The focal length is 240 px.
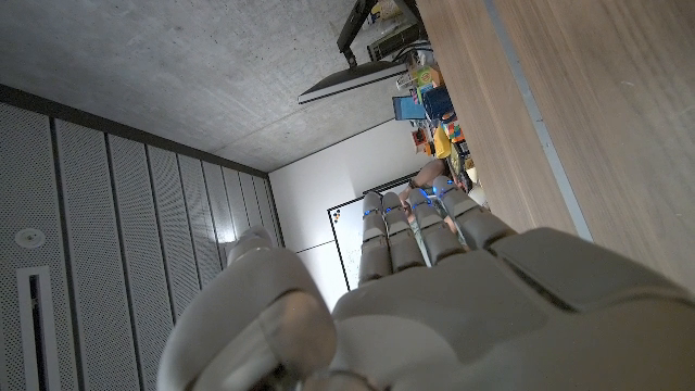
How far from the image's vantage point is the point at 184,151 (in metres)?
1.78

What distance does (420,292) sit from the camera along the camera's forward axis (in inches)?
2.45

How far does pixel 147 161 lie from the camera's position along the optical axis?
1502mm

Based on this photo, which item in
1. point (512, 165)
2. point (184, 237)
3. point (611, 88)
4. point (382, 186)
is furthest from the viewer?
point (382, 186)

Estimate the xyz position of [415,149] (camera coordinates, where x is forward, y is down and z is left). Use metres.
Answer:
(2.303, -0.512, -0.638)

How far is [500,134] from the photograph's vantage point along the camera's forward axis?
1.185 ft

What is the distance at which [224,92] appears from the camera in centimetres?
143.6

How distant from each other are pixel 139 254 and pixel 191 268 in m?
0.31

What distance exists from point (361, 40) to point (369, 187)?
1.31m

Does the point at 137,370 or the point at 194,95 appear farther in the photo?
the point at 194,95

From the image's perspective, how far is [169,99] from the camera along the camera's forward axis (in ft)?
4.43

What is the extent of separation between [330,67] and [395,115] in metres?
0.53

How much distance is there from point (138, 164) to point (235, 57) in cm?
85.5

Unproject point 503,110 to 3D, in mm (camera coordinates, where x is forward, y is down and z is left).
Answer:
(330, -123, -212)

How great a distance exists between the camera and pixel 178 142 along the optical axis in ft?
5.68

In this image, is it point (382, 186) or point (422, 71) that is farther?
point (382, 186)

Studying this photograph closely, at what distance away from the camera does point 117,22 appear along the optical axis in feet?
3.04

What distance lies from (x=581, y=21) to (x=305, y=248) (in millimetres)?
2467

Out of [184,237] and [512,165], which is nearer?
[512,165]

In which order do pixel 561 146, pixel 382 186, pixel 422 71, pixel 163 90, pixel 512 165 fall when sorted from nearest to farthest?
pixel 561 146
pixel 512 165
pixel 422 71
pixel 163 90
pixel 382 186

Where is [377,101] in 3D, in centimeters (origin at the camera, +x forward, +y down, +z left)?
(203.2, -82.3, -24.2)

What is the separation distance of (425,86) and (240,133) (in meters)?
1.49

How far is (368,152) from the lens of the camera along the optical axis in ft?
8.09
